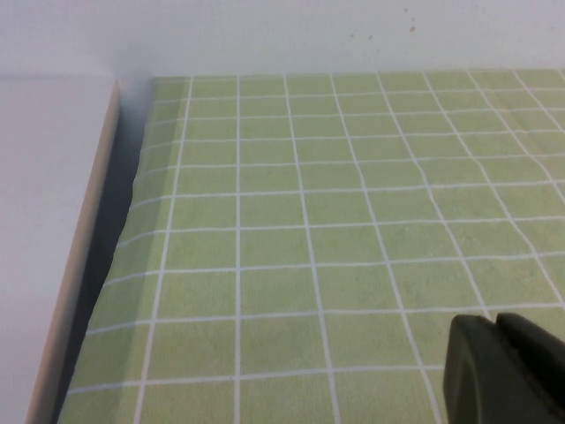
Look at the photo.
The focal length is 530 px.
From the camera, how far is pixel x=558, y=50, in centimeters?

Approximately 62.1 centimeters.

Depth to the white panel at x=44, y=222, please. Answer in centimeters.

That's 40.5 centimeters.

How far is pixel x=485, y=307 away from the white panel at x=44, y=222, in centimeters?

They're about 31.8 centimeters apart.

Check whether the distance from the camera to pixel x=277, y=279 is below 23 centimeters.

nope

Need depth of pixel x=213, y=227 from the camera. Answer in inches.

It's about 15.6 inches away.

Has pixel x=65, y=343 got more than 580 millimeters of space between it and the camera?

nope

